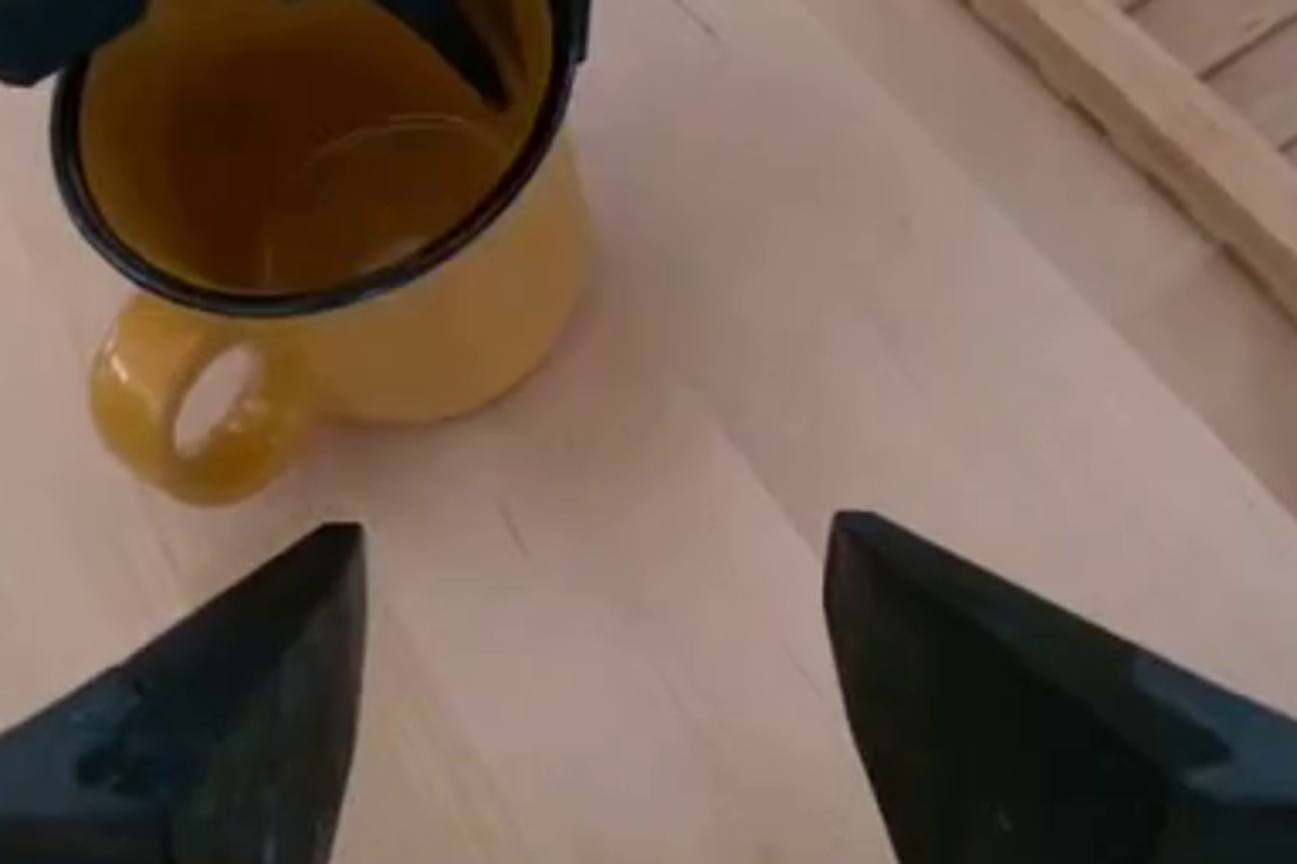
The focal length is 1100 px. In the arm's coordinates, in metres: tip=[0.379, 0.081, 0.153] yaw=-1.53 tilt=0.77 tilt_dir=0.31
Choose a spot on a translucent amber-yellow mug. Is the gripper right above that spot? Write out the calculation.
Translucent amber-yellow mug: at (330, 215)
Where the gripper would land: (720, 713)
Error right in the image ≈ -0.096 m
Error up in the image ≈ 0.132 m
Image right, in the arm's axes = (cos(yaw), sin(yaw)) = (cos(-1.53), sin(-1.53)) = (0.041, -0.999)
Image up, in the arm's axes = (-sin(yaw), cos(yaw)) = (0.999, 0.041)
Move = error right × image right + error up × image up = -0.096 × (0.041, -0.999) + 0.132 × (0.999, 0.041) = (0.128, 0.101) m
Target = tip + move = (0.379, 0.081) + (0.128, 0.101) = (0.507, 0.182) m
Distance to move = √(0.128² + 0.101²) = 0.163 m
Lined up (within 0.02 m)? 0.163 ≥ 0.02, so no
